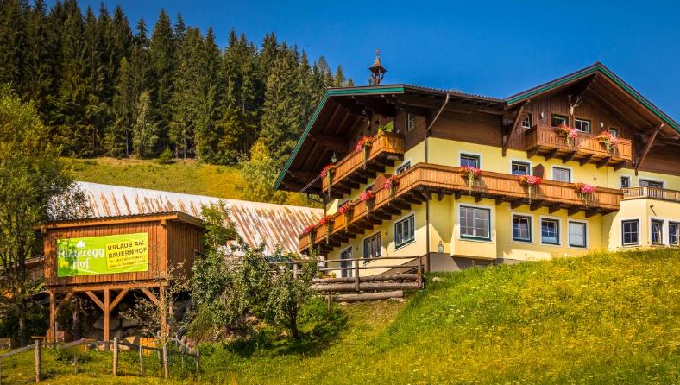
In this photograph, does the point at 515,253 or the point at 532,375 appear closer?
the point at 532,375

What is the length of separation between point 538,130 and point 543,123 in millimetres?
1629

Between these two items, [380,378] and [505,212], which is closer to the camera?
[380,378]

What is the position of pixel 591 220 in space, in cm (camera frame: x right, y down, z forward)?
(1351, 151, 5093)

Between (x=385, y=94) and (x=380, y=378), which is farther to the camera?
(x=385, y=94)

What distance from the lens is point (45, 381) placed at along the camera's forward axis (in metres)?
32.1

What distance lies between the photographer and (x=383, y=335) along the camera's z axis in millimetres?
37639

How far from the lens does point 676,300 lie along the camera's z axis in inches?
1360

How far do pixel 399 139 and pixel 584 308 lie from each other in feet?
57.9

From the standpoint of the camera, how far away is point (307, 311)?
42.0m

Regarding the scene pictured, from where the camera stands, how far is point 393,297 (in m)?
41.5

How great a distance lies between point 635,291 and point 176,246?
21.1 meters

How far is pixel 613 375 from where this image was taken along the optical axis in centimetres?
2818

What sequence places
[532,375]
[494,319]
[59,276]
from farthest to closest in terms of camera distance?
[59,276], [494,319], [532,375]

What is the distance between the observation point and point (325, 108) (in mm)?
53889

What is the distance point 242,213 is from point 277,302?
79.4ft

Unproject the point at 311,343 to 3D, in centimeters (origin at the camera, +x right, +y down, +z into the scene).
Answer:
(-117, 613, 3877)

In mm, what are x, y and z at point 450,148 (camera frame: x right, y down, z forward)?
(5654, -2266, 48546)

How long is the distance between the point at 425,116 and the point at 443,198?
4.39 m

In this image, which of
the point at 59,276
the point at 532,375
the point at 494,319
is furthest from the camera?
the point at 59,276

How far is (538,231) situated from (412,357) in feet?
57.5

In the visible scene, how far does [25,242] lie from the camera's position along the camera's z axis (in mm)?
45513

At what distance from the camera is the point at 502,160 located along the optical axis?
1963 inches
